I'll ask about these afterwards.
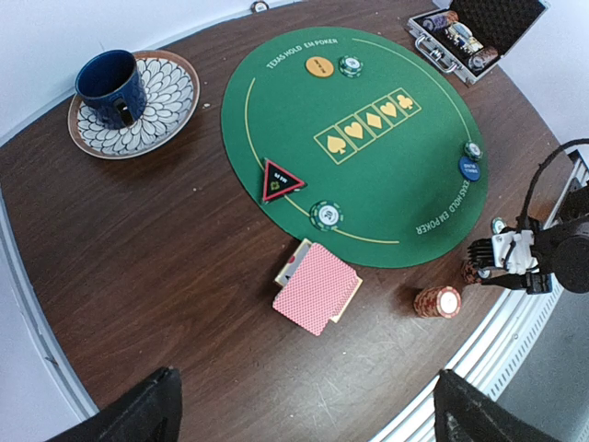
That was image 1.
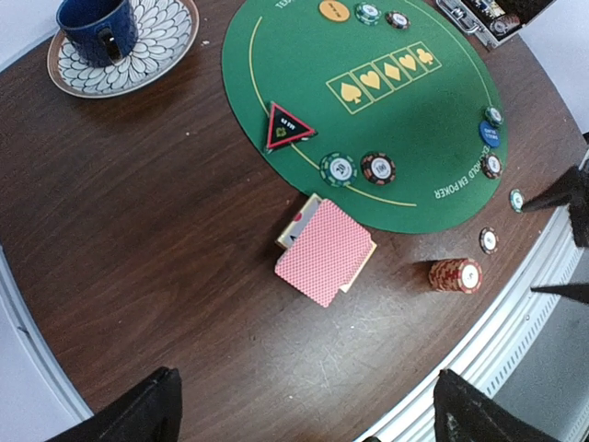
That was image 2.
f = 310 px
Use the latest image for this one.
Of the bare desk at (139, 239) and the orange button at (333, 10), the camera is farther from the orange button.
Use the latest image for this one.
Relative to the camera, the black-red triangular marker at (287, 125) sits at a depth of 34.2 cm.
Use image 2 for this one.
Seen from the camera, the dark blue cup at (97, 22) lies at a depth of 22.4 cm.
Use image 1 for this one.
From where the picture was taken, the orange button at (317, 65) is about 49.1 cm away.
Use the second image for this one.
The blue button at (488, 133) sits 43.1 cm from the camera.
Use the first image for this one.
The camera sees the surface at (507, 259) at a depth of 31.0 cm.
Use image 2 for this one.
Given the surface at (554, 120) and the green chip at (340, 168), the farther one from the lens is the surface at (554, 120).
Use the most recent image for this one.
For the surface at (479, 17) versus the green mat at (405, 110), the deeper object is the surface at (479, 17).
